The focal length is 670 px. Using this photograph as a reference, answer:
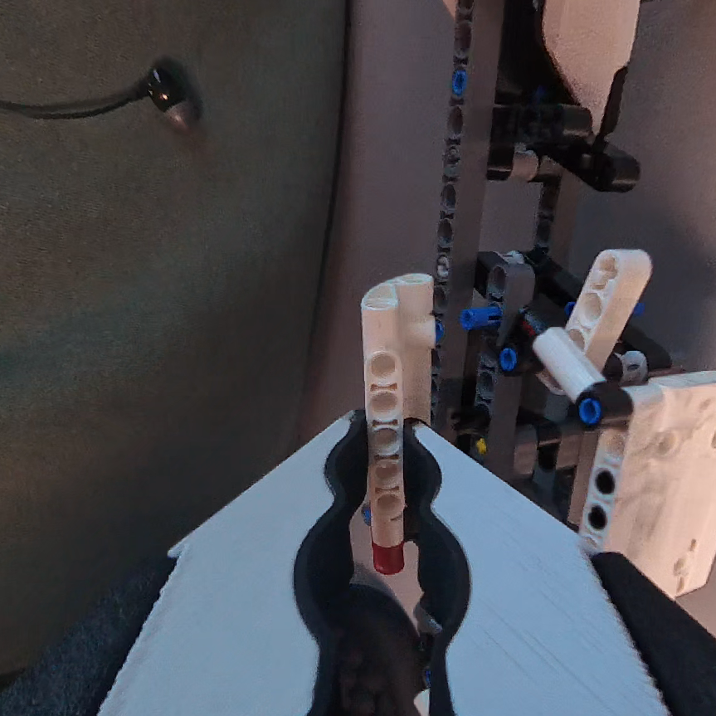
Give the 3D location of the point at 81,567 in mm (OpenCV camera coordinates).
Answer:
(-112, 89, 265)

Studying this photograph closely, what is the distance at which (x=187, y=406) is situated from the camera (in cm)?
28.3

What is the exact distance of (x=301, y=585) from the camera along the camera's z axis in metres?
0.09

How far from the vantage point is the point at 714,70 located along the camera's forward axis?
0.18m

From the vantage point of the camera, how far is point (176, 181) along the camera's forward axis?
0.28m

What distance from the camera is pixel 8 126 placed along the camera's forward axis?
248 mm

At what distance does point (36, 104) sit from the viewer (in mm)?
253

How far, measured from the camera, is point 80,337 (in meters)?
0.26

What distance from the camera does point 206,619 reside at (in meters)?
0.08

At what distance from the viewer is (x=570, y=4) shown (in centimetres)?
15.2
